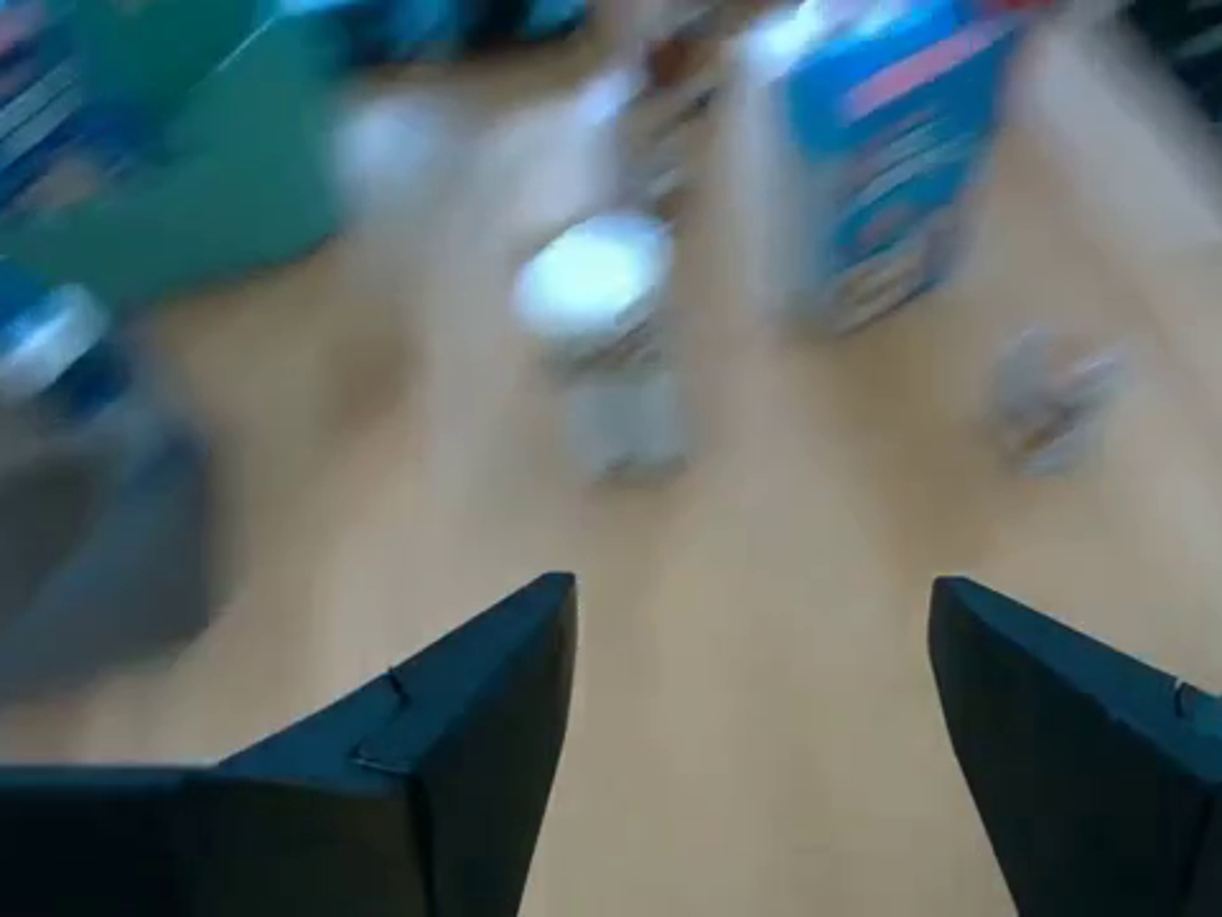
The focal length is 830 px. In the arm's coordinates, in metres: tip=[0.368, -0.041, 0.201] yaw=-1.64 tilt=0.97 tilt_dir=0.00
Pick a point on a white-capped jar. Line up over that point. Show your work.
White-capped jar: pixel (591, 289)
Where the gripper would land: (767, 873)
Offset right in the image ~ -0.047 m
Offset up in the image ~ 0.163 m
Image right, in the arm's axes = (cos(yaw), sin(yaw)) = (cos(-1.64), sin(-1.64)) = (-0.069, -0.998)
Image up, in the arm's axes = (-sin(yaw), cos(yaw)) = (0.998, -0.069)
Move = offset right * image right + offset up * image up = -0.047 * (-0.069, -0.998) + 0.163 * (0.998, -0.069) = (0.166, 0.036) m
New position = tip + move = (0.368, -0.041) + (0.166, 0.036) = (0.534, -0.005) m
Length of the move = sqrt(0.166**2 + 0.036**2) = 0.170 m
Lined up before the move (within 0.02 m)? 0.170 >= 0.02, so no
